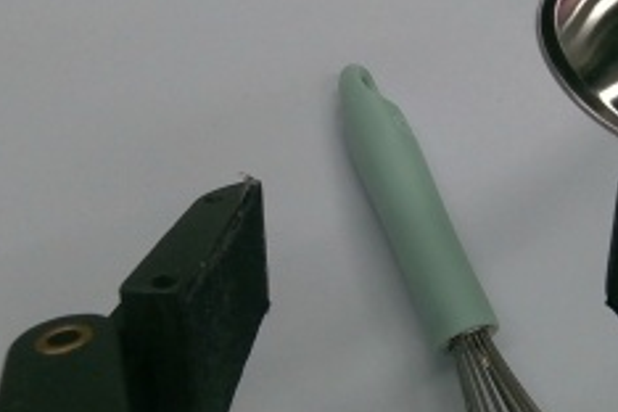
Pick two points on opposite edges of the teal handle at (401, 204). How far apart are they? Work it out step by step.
True size ≈ 2.1 cm
Opposite edges: (379, 215), (434, 190)
Size in pixels = √((434 - 379)² + (215 - 190)²) = 60 px
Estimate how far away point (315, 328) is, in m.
0.194
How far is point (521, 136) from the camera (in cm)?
24.8
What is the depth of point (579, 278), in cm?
21.3
